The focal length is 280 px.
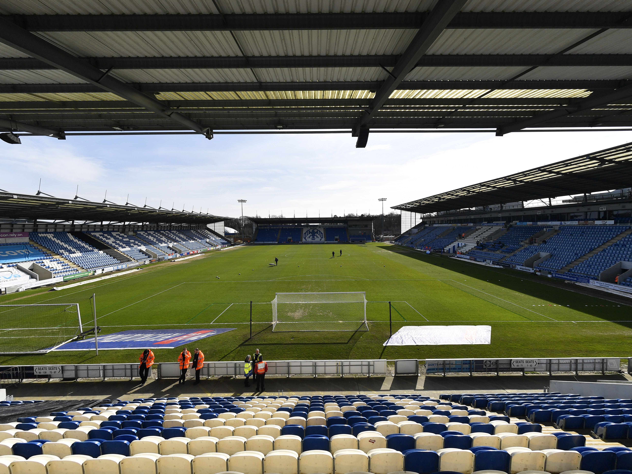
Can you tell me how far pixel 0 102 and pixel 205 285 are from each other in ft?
80.5

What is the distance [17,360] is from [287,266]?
28.9m

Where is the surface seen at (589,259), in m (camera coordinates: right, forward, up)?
(28.55, 28.94, -2.36)

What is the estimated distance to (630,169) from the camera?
78.4ft

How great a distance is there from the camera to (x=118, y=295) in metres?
25.9

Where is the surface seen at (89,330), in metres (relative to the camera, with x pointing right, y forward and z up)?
(-13.64, 16.91, -5.62)

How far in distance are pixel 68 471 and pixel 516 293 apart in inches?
1128

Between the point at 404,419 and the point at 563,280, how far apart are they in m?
32.6

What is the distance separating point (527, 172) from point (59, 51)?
116 ft

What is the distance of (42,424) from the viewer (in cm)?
590

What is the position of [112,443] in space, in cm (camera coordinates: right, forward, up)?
(-322, 444, -327)

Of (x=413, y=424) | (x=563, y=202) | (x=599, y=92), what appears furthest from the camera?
(x=563, y=202)

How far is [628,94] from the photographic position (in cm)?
599

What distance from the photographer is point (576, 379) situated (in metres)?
10.8

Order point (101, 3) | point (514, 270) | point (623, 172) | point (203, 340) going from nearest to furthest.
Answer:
point (101, 3) → point (203, 340) → point (623, 172) → point (514, 270)

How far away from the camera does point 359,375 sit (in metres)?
11.3

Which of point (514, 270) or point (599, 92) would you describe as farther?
point (514, 270)

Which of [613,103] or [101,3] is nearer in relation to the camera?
[101,3]

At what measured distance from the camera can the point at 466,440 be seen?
4473 millimetres

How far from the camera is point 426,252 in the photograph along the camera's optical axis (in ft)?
189

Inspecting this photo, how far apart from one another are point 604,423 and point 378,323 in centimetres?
1222

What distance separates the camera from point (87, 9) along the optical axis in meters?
4.37

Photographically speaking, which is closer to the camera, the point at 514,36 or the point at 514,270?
the point at 514,36
